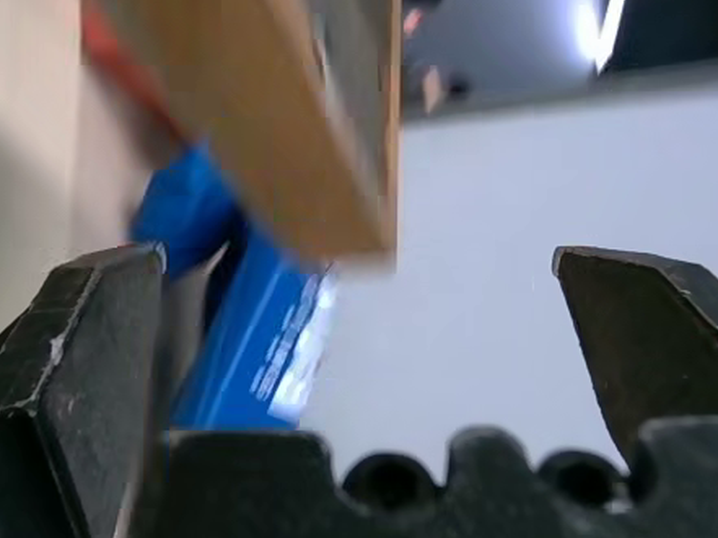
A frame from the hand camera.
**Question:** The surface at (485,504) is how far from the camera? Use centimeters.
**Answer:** Roughly 5.2cm.

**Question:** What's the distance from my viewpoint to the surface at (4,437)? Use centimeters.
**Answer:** Roughly 5.9cm.

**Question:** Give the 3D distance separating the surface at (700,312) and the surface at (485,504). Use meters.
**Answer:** Roughly 0.037m.

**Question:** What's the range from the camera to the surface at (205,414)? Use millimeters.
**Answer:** Roughly 270mm.

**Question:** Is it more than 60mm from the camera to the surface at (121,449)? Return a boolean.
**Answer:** True

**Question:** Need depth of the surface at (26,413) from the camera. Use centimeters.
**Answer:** Roughly 5.9cm.

